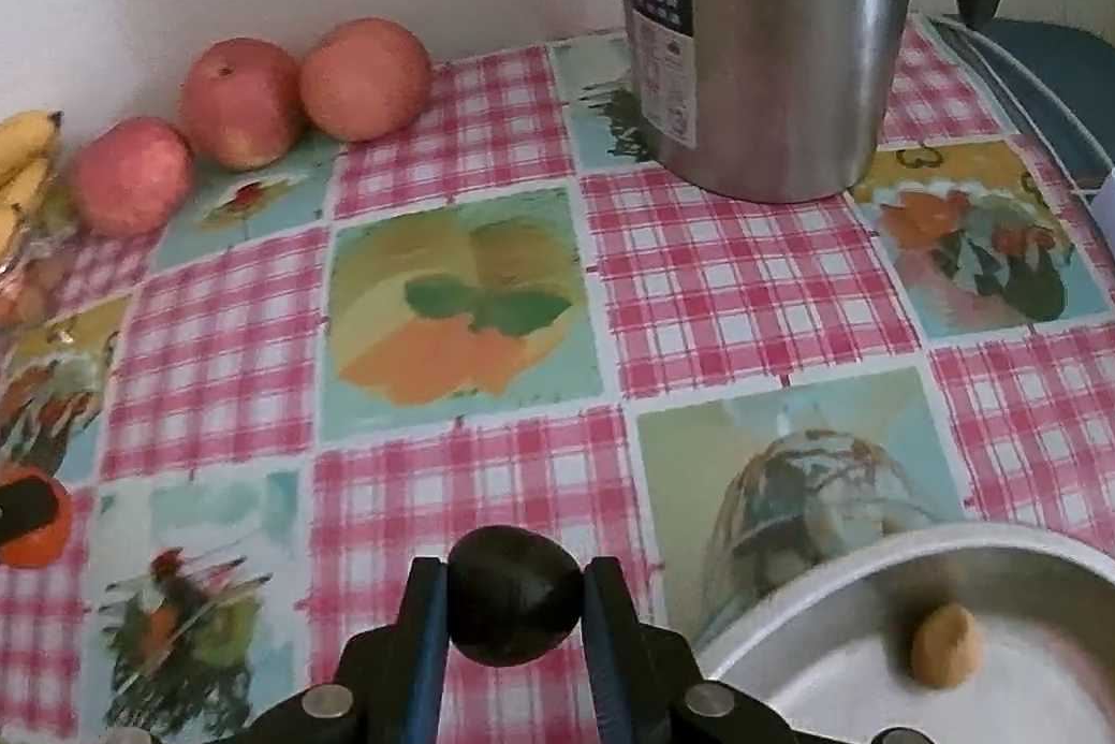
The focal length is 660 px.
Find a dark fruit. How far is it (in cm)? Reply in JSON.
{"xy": [514, 608], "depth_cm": 11.3}
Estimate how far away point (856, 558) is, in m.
0.166
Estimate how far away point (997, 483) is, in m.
0.193
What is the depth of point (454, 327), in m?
0.269
